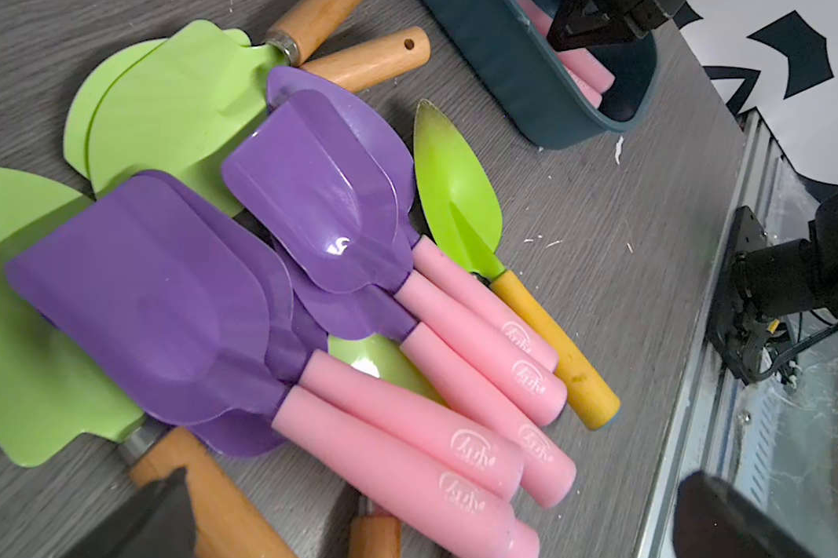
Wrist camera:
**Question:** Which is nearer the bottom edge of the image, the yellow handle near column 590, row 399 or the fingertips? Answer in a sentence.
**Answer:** The fingertips are closer to the bottom edge than the yellow handle near column 590, row 399.

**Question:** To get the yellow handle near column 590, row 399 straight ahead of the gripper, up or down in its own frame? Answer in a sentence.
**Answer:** The gripper should go down.

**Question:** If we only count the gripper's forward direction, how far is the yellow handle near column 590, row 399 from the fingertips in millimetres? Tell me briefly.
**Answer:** Roughly 162 millimetres ahead of the tips.

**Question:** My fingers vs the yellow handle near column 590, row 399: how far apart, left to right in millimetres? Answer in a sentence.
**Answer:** My estimate is 96 millimetres to the right.

